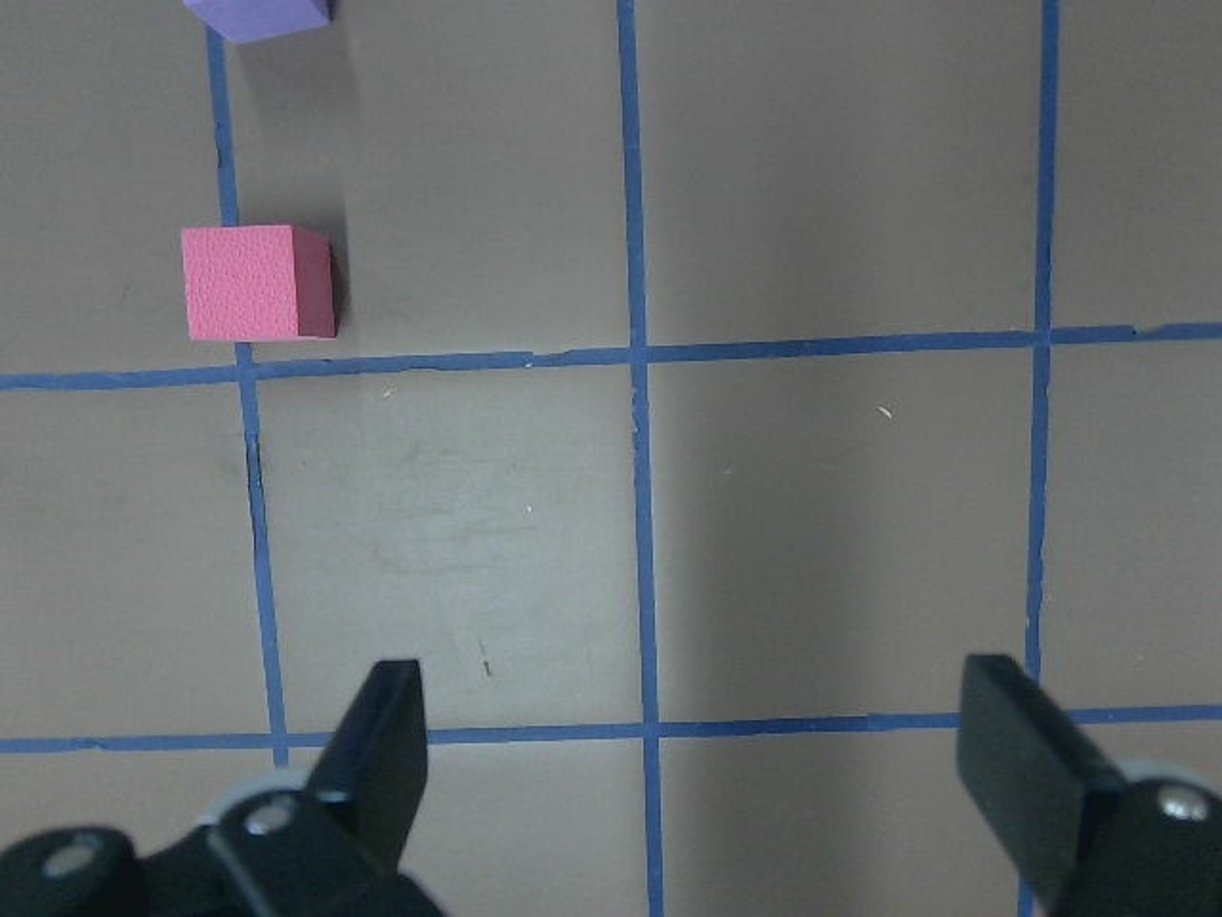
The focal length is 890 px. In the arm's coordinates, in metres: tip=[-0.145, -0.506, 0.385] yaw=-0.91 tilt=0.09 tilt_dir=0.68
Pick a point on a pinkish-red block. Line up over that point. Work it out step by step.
Pinkish-red block: pixel (256, 277)
Where the gripper would land: (661, 446)
Gap right in the picture ≈ -0.215 m
Gap up in the picture ≈ 0.099 m
Picture right, in the arm's axes = (cos(yaw), sin(yaw)) = (cos(-0.91), sin(-0.91)) = (0.614, -0.790)
Picture up, in the arm's axes = (-sin(yaw), cos(yaw)) = (0.790, 0.614)
Move = gap right * picture right + gap up * picture up = -0.215 * (0.614, -0.790) + 0.099 * (0.790, 0.614) = (-0.054, 0.231) m
Target = tip + move = (-0.145, -0.506) + (-0.054, 0.231) = (-0.199, -0.275) m
Distance to move = sqrt((-0.054)^2 + 0.231^2) = 0.237 m
Lined up before the move (within 0.02 m)? 0.237 >= 0.02, so no
